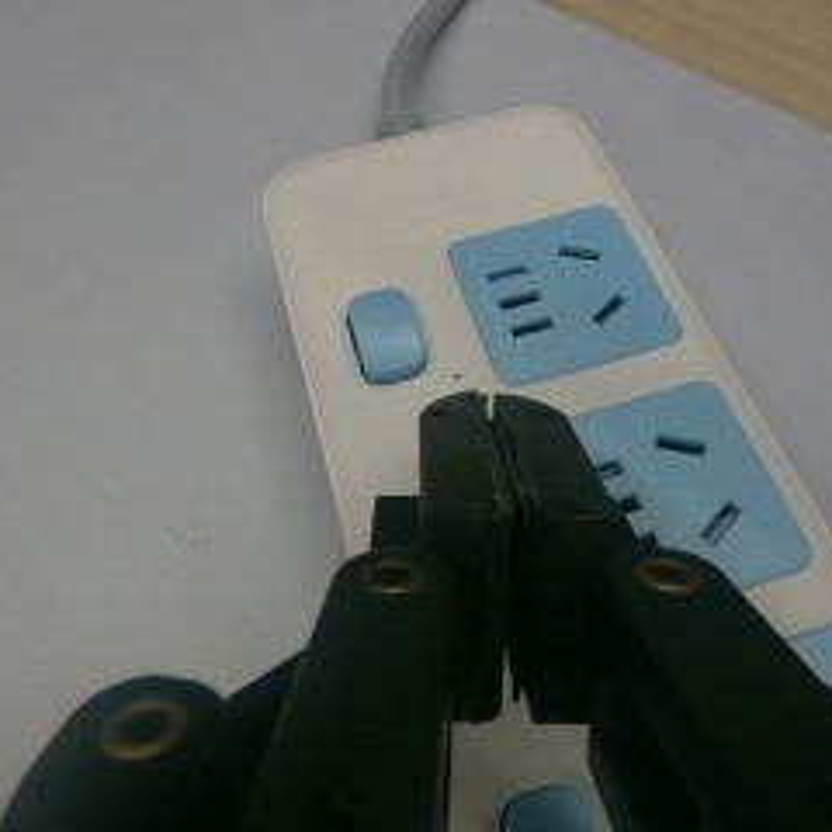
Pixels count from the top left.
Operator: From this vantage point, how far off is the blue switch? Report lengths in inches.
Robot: Close to 5.2 inches.
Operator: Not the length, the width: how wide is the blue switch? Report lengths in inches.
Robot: My estimate is 0.5 inches.
